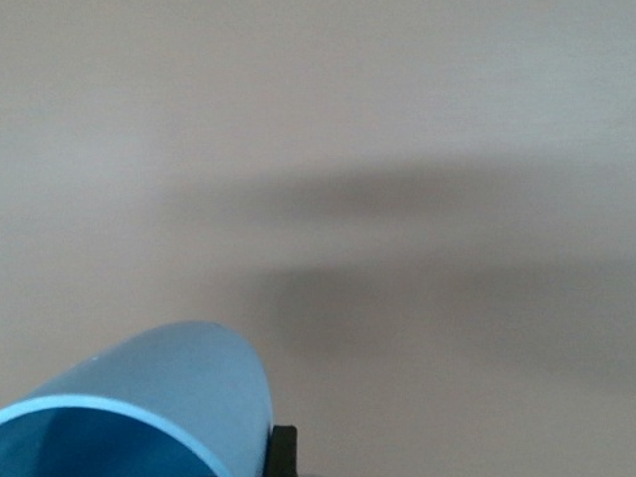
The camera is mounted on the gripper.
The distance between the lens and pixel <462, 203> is 30.7 centimetres.
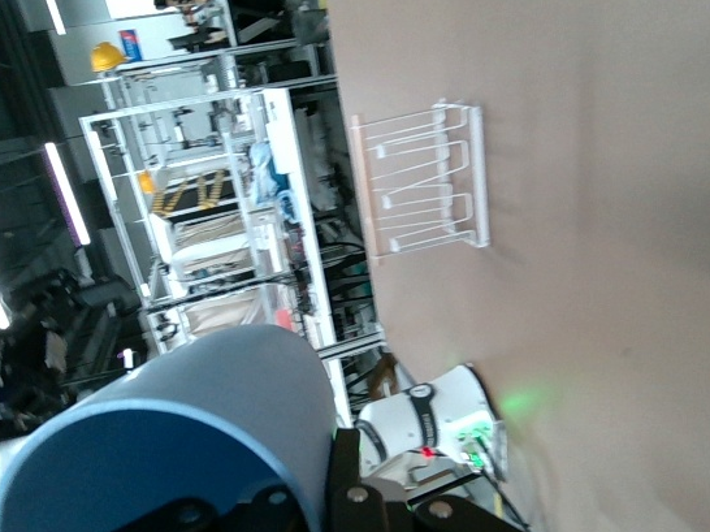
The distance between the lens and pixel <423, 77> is 94.3 centimetres.
